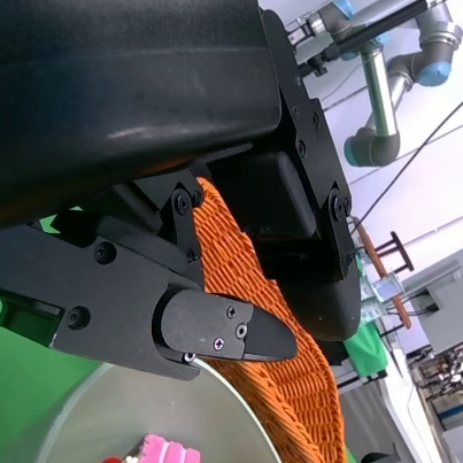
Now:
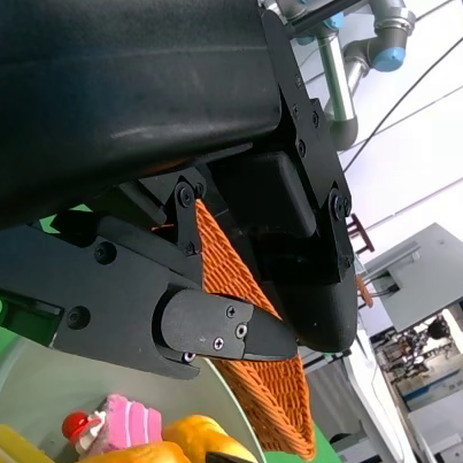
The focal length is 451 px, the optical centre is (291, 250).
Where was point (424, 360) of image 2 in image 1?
[461, 378]
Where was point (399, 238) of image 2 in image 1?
[439, 256]
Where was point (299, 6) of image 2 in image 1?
[343, 22]
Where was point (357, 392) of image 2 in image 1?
[392, 414]
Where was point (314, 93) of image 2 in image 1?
[356, 107]
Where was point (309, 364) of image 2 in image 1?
[343, 384]
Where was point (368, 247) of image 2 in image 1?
[407, 266]
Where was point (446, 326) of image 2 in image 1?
out of view
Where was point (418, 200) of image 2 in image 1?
[460, 216]
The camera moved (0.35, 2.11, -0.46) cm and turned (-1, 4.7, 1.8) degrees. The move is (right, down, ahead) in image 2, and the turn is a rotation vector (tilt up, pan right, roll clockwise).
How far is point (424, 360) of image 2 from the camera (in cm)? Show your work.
In image 1: (461, 378)
Lens distortion: small
Corrected for the turn = (461, 378) rotated by (1, -4.7, -1.8) degrees = (423, 362)
Shift in y = 362 − 360 = 2 px, too small to triangulate
Estimated depth ≈ 552.3 cm
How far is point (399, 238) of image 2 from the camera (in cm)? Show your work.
In image 1: (439, 256)
Lens distortion: small
Corrected for the turn = (439, 256) rotated by (1, -4.7, -1.8) degrees = (399, 244)
Shift in y = 244 − 238 = 6 px, too small to triangulate
Estimated depth ≈ 207.9 cm
